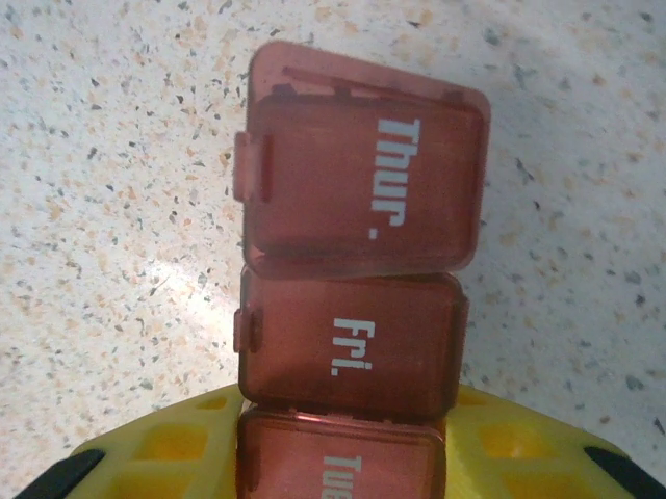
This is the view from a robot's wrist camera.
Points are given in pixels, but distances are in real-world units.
what is distance between the spot at pixel (222, 236) and the spot at pixel (399, 114) 75 mm
dist the spot at pixel (18, 97) to the spot at pixel (210, 266)? 89 mm
The spot at pixel (281, 436) — depth? 73 mm
In this picture, how far from the camera is the spot at pixel (210, 266)? 124 mm
Could you estimate how far the spot at pixel (404, 383) is from the camera? 71 mm
